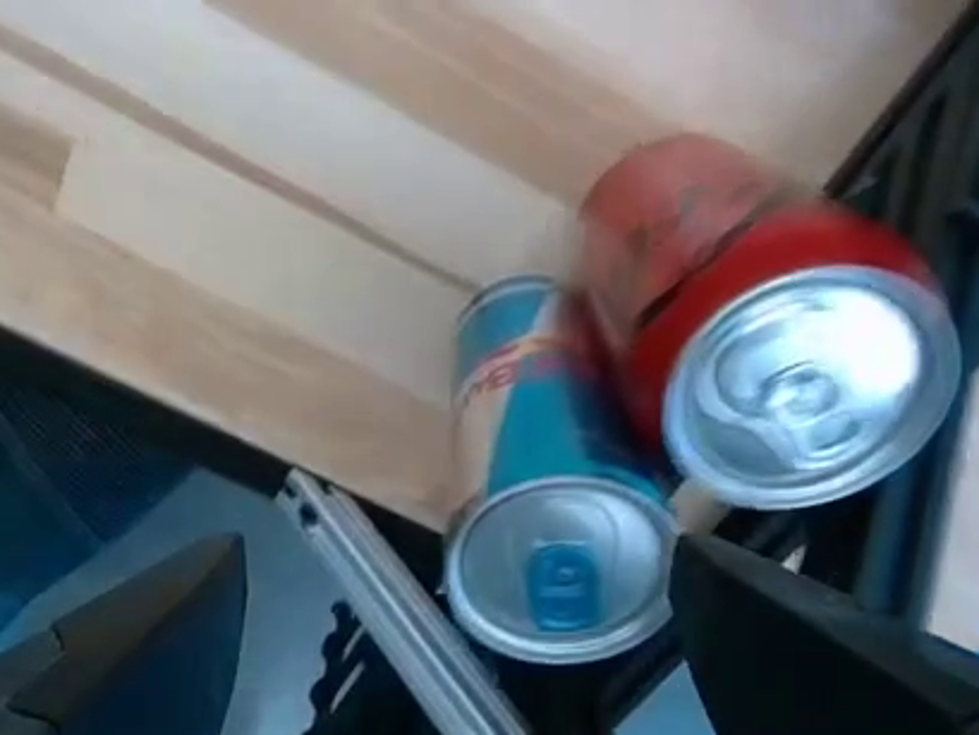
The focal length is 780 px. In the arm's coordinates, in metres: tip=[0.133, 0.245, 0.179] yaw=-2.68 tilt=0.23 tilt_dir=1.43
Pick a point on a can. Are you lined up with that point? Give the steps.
Can: pixel (561, 527)
Spot straight below the gripper: (487, 211)
Gap right in the picture ≈ 0.021 m
Gap up in the picture ≈ -0.033 m
Picture right, in the arm's axes = (cos(yaw), sin(yaw)) = (cos(-2.68), sin(-2.68)) = (-0.895, -0.445)
Picture up, in the arm's axes = (-sin(yaw), cos(yaw)) = (0.445, -0.895)
Move = gap right × picture right + gap up × picture up = 0.021 × (-0.895, -0.445) + (-0.033) × (0.445, -0.895) = (-0.033, 0.020) m
Goal = tip + move = (0.133, 0.245) + (-0.033, 0.020) = (0.100, 0.265) m
Distance to move = √((-0.033)² + 0.020²) = 0.039 m
Lined up (within 0.02 m)? 0.039 ≥ 0.02, so no
